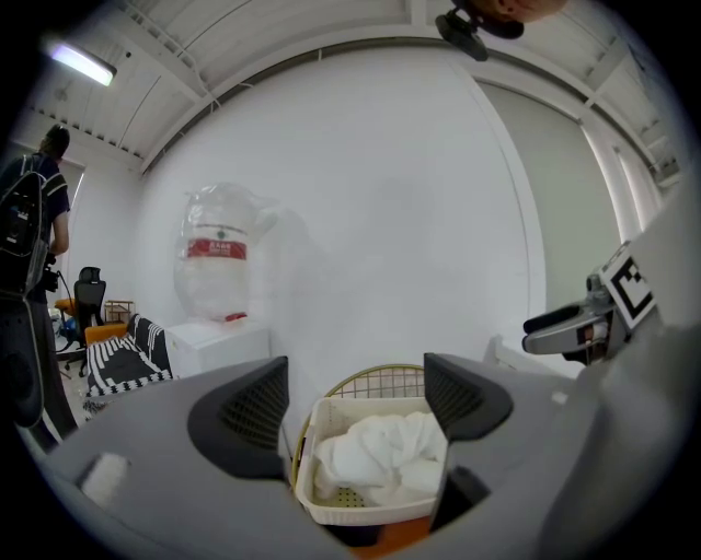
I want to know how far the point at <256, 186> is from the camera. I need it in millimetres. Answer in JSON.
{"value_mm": 636}
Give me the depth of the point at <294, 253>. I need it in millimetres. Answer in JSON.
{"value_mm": 574}
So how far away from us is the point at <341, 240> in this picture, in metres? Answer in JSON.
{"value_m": 0.541}
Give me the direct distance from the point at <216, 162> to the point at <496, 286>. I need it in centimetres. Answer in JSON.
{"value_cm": 156.2}
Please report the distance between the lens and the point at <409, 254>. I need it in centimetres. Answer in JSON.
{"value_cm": 49.5}
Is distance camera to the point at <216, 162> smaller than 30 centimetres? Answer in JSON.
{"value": false}
